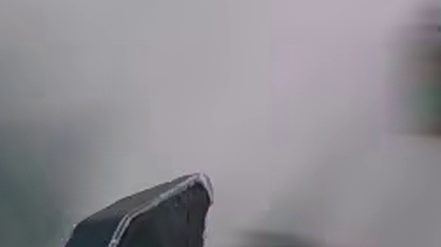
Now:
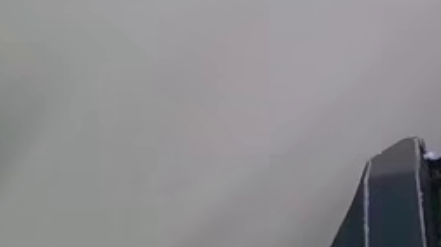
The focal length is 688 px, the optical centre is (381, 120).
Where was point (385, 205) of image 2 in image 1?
on the gripper
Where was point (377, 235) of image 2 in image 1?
on the gripper
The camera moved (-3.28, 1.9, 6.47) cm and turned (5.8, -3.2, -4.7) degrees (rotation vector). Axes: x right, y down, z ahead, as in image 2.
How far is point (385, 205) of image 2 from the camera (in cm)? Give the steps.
In image 1: it moves with the camera, so can't triangulate
Depth by eye ≈ 7.9 cm
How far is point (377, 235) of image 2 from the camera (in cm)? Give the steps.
In image 1: it moves with the camera, so can't triangulate
Depth by eye ≈ 7.5 cm
